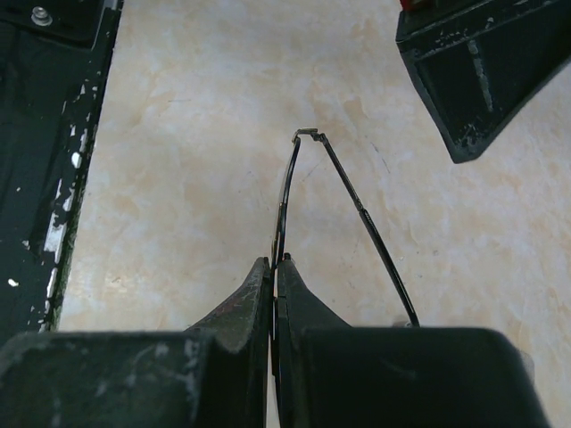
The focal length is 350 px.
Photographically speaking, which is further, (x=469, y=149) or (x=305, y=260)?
(x=305, y=260)

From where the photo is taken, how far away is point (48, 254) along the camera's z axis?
238mm

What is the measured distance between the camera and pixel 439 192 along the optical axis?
401 millimetres

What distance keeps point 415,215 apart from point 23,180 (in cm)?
35.2

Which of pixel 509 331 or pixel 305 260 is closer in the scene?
pixel 305 260

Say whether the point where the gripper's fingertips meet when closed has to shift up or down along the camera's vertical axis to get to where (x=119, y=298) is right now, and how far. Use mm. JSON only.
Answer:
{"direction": "down", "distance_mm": 38}

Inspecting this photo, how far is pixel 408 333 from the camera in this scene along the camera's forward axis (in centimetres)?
3.4

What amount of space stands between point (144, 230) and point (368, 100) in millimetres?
280

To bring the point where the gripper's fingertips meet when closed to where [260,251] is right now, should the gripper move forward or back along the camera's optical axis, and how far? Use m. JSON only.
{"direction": "forward", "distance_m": 0.150}

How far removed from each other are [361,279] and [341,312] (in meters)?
0.039

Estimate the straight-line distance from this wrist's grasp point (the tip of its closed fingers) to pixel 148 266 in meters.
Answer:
0.151

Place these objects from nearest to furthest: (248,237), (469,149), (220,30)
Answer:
(469,149) < (248,237) < (220,30)

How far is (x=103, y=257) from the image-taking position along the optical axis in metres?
0.252

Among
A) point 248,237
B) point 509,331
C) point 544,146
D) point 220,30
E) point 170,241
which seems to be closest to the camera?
point 170,241

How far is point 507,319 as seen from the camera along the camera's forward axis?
0.390 m

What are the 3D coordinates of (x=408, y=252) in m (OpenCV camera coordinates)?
(0.127, 0.037, 0.361)

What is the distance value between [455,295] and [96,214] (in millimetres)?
351

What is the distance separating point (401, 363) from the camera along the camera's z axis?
0.032 meters

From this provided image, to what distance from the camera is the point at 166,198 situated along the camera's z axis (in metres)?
0.280

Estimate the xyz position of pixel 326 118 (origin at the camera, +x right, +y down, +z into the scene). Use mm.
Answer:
(42, -103, 365)

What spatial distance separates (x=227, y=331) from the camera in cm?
7.4

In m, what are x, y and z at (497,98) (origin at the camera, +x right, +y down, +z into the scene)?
(0.092, -0.051, 0.150)

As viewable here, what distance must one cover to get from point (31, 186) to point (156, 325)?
132 mm

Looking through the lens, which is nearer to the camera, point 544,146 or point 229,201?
point 229,201

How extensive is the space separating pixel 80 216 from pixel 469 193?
40.9 centimetres

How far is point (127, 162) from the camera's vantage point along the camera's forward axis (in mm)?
276

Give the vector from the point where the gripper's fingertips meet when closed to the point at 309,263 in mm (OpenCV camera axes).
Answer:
(25, 22, 165)
